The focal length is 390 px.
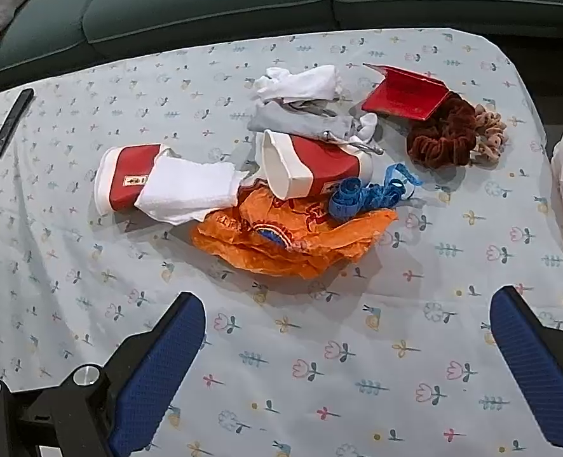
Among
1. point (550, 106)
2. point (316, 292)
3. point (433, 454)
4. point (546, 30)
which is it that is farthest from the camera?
point (550, 106)

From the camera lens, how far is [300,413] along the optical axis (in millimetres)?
283

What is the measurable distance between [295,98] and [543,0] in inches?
28.58

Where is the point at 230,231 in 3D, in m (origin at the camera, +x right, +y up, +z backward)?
(-0.044, -0.003, -0.338)

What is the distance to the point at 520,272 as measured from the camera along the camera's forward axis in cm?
28.9

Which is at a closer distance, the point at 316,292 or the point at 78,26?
the point at 316,292

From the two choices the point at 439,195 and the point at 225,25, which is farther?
the point at 225,25

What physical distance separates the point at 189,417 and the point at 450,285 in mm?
246

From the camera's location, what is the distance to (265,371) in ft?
1.00

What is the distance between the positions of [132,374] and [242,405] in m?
0.23

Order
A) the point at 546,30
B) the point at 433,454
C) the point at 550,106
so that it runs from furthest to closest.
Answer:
the point at 550,106 → the point at 546,30 → the point at 433,454

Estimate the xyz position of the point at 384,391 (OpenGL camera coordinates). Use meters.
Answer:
(0.075, -0.128, -0.276)

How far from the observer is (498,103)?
373 mm

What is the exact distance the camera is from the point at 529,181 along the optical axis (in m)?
0.32

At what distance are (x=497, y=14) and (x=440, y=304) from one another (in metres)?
0.78

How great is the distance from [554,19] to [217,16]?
2.724 feet

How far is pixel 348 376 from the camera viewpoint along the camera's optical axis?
289 millimetres

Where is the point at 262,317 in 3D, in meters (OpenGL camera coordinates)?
(-0.018, -0.076, -0.328)

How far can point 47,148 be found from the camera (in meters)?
0.51

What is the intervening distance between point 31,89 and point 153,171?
0.46 meters

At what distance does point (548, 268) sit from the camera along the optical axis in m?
0.28

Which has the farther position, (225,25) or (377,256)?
(225,25)

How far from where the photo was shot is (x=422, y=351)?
0.28 meters
